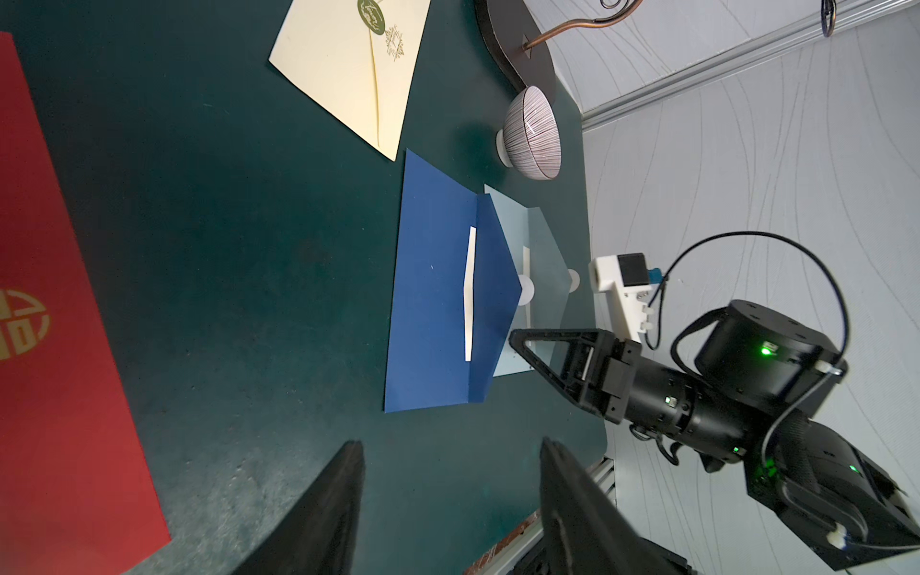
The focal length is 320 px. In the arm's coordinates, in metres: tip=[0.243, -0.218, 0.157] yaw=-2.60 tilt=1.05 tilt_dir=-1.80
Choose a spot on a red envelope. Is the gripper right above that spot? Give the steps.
Red envelope: pixel (81, 516)
Going straight down, the gripper lands at: (258, 405)
Gap right in the image ≈ -0.064 m
Gap up in the image ≈ -0.034 m
Image right, in the arm's axes = (cos(yaw), sin(yaw)) = (cos(-2.60), sin(-2.60)) = (-0.857, -0.516)
Image up, in the arm's axes = (-sin(yaw), cos(yaw)) = (0.516, -0.857)
Move = gap right * image right + gap up * image up = -0.064 * (-0.857, -0.516) + (-0.034) * (0.516, -0.857) = (0.037, 0.062) m
New position = tip + move = (0.243, -0.218) + (0.037, 0.062) = (0.280, -0.156) m
Distance to move = sqrt(0.037^2 + 0.062^2) = 0.072 m
Lined up (within 0.02 m)? 0.072 >= 0.02, so no
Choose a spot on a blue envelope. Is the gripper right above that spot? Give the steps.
Blue envelope: pixel (432, 376)
Going straight down, the gripper lands at: (258, 405)
Gap right in the image ≈ 0.145 m
Gap up in the image ≈ 0.006 m
Image right, in the arm's axes = (cos(yaw), sin(yaw)) = (cos(-2.60), sin(-2.60)) = (-0.857, -0.516)
Image up, in the arm's axes = (-sin(yaw), cos(yaw)) = (0.516, -0.857)
Move = gap right * image right + gap up * image up = 0.145 * (-0.857, -0.516) + 0.006 * (0.516, -0.857) = (-0.121, -0.080) m
New position = tip + move = (0.243, -0.218) + (-0.121, -0.080) = (0.122, -0.298) m
Distance to move = sqrt((-0.121)^2 + (-0.080)^2) = 0.145 m
Lined up (within 0.02 m)? 0.145 >= 0.02, so no
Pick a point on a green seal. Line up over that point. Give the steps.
Green seal: pixel (375, 27)
Going straight down, the gripper lands at: (258, 405)
Gap right in the image ≈ 0.063 m
Gap up in the image ≈ 0.297 m
Image right, in the arm's axes = (cos(yaw), sin(yaw)) = (cos(-2.60), sin(-2.60)) = (-0.857, -0.516)
Image up, in the arm's axes = (-sin(yaw), cos(yaw)) = (0.516, -0.857)
Move = gap right * image right + gap up * image up = 0.063 * (-0.857, -0.516) + 0.297 * (0.516, -0.857) = (0.099, -0.287) m
New position = tip + move = (0.243, -0.218) + (0.099, -0.287) = (0.342, -0.505) m
Distance to move = sqrt(0.099^2 + (-0.287)^2) = 0.304 m
Lined up before the move (within 0.02 m)? 0.304 >= 0.02, so no
